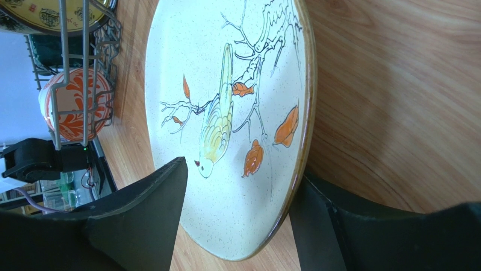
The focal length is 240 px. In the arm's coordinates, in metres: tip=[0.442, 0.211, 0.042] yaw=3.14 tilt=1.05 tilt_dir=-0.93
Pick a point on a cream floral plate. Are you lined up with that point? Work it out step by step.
Cream floral plate: pixel (231, 55)
Spot straight below the gripper: (248, 159)
Offset right in the picture ≈ -0.016 m
Offset up in the picture ≈ 0.068 m
Picture right, in the arm's axes = (cos(yaw), sin(yaw)) = (cos(3.14), sin(3.14)) = (-1.000, 0.002)
Picture up, in the arm's axes = (-sin(yaw), cos(yaw)) = (-0.002, -1.000)
Move = offset right × picture right + offset up × picture up = -0.016 × (-1.000, 0.002) + 0.068 × (-0.002, -1.000) = (0.016, -0.068) m
New position = tip + move = (0.442, 0.211) + (0.016, -0.068) = (0.458, 0.143) m
Length of the move = √(0.016² + (-0.068)²) = 0.070 m
Lined up (within 0.02 m)? 0.070 ≥ 0.02, so no
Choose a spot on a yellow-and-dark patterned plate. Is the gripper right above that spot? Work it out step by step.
Yellow-and-dark patterned plate: pixel (35, 12)
Spot straight below the gripper: (248, 159)
Offset right in the picture ≈ -0.328 m
Offset up in the picture ≈ 0.163 m
Picture right, in the arm's axes = (cos(yaw), sin(yaw)) = (cos(3.14), sin(3.14)) = (-1.000, 0.002)
Picture up, in the arm's axes = (-sin(yaw), cos(yaw)) = (-0.002, -1.000)
Move = offset right × picture right + offset up × picture up = -0.328 × (-1.000, 0.002) + 0.163 × (-0.002, -1.000) = (0.328, -0.164) m
New position = tip + move = (0.442, 0.211) + (0.328, -0.164) = (0.770, 0.047) m
Length of the move = √(0.328² + (-0.164)²) = 0.367 m
Lined up (within 0.02 m)? 0.367 ≥ 0.02, so no
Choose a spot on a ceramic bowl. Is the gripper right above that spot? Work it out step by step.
Ceramic bowl: pixel (69, 93)
Spot straight below the gripper: (248, 159)
Offset right in the picture ≈ -0.289 m
Offset up in the picture ≈ 0.055 m
Picture right, in the arm's axes = (cos(yaw), sin(yaw)) = (cos(3.14), sin(3.14)) = (-1.000, 0.002)
Picture up, in the arm's axes = (-sin(yaw), cos(yaw)) = (-0.002, -1.000)
Move = offset right × picture right + offset up × picture up = -0.289 × (-1.000, 0.002) + 0.055 × (-0.002, -1.000) = (0.289, -0.056) m
New position = tip + move = (0.442, 0.211) + (0.289, -0.056) = (0.731, 0.155) m
Length of the move = √(0.289² + (-0.056)²) = 0.294 m
Lined up (within 0.02 m)? 0.294 ≥ 0.02, so no
